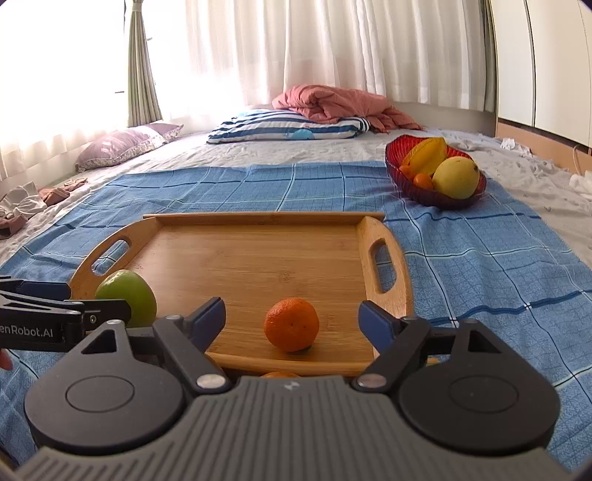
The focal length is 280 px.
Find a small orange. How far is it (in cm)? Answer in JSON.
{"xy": [291, 324], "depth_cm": 19.0}
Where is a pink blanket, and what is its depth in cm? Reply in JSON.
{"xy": [340, 104], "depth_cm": 106.2}
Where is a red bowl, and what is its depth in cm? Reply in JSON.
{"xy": [435, 174], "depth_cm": 44.5}
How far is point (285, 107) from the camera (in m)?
1.230
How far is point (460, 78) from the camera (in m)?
1.297
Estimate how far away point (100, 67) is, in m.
1.193
